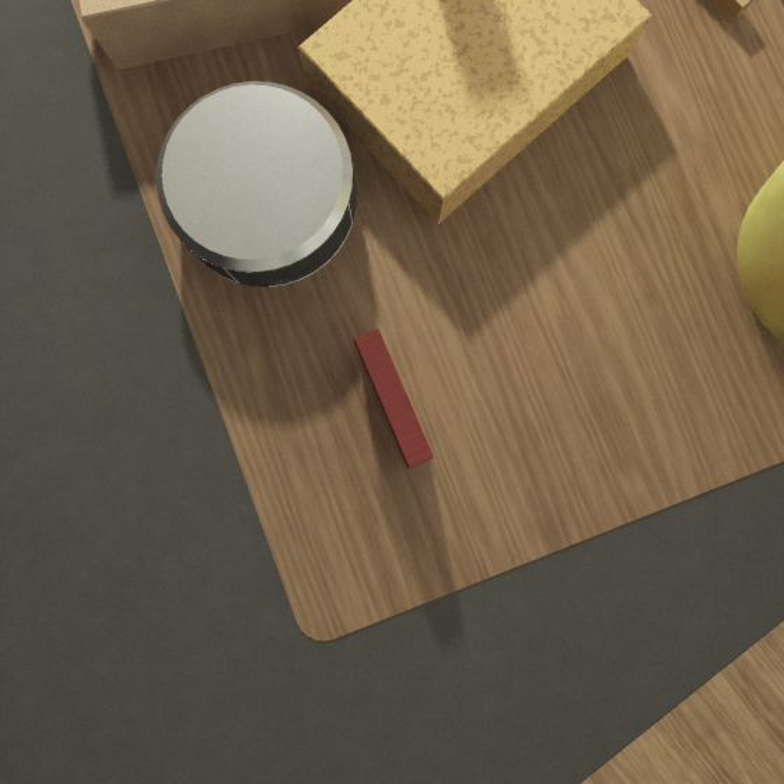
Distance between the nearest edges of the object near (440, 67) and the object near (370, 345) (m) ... 0.063 meters
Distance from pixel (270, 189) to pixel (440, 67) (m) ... 0.092 meters
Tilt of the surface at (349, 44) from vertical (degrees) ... 90°
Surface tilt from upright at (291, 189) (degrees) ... 90°
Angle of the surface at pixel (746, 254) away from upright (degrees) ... 11°
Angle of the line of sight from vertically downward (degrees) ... 5°
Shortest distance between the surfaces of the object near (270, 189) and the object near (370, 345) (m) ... 0.042 meters
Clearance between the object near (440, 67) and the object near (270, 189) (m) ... 0.010 meters
